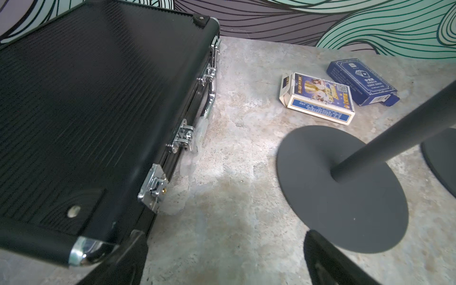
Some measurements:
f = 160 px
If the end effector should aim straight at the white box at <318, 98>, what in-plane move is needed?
right by 13.3 centimeters, up by 4.1 centimeters
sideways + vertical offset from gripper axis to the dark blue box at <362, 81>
right by 22.2 centimeters, up by 5.8 centimeters
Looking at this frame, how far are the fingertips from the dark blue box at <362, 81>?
about 31.1 centimeters
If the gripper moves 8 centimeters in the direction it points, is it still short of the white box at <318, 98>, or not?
yep
